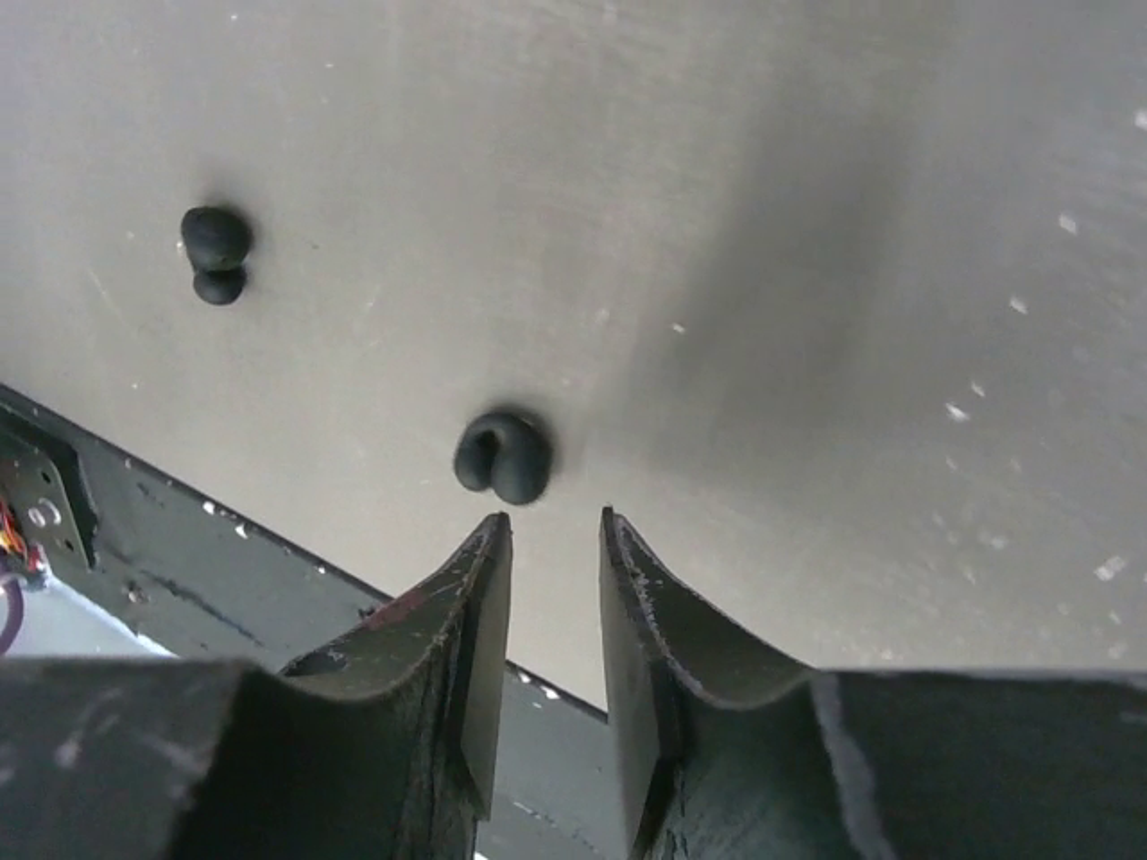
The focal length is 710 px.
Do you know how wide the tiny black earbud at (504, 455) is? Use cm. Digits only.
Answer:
2.4
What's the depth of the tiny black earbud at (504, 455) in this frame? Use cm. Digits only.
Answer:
17.6
